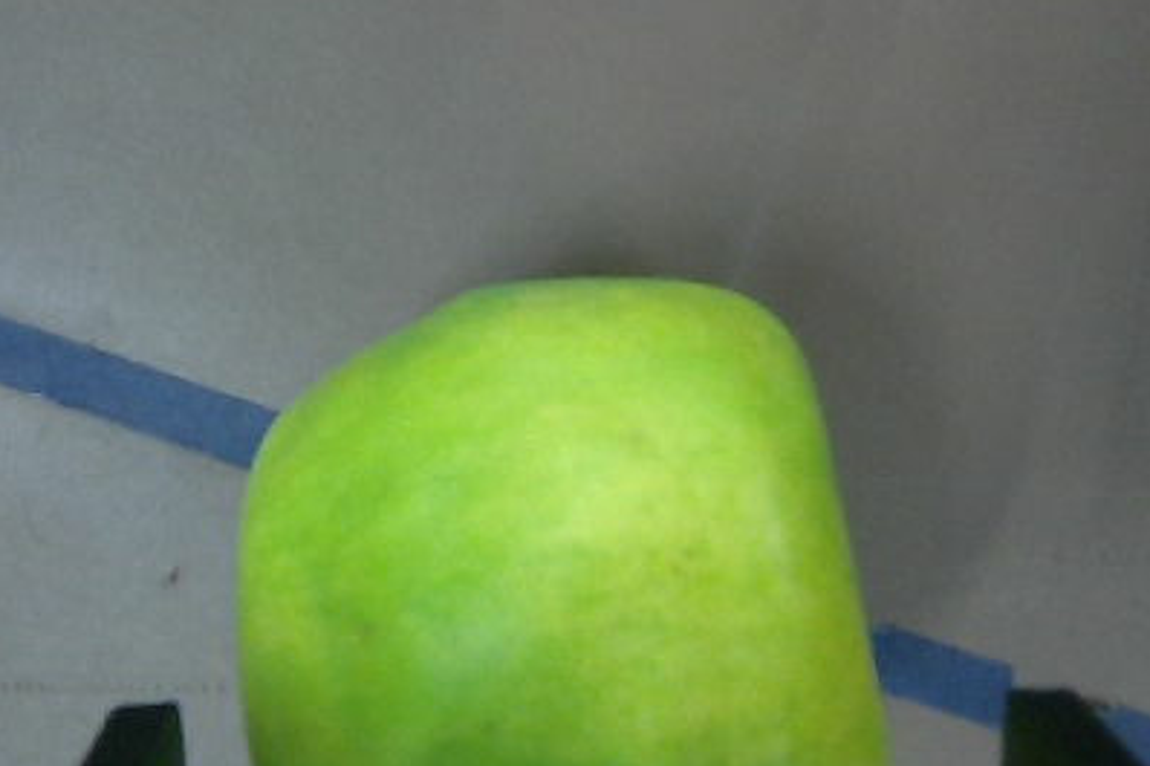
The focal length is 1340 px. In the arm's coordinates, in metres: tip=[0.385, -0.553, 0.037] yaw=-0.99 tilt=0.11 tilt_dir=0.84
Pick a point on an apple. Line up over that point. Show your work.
Apple: at (559, 683)
Spot straight below the gripper: (584, 726)
Gap right in the image ≈ -0.004 m
Gap up in the image ≈ 0.016 m
Image right, in the arm's axes = (cos(yaw), sin(yaw)) = (cos(-0.99), sin(-0.99)) = (0.549, -0.836)
Image up, in the arm's axes = (-sin(yaw), cos(yaw)) = (0.836, 0.549)
Move = gap right * image right + gap up * image up = -0.004 * (0.549, -0.836) + 0.016 * (0.836, 0.549) = (0.011, 0.012) m
Target = tip + move = (0.385, -0.553) + (0.011, 0.012) = (0.396, -0.541) m
Distance to move = sqrt(0.011^2 + 0.012^2) = 0.016 m
Already lined up (within 0.02 m)? 0.016 < 0.02, so yes
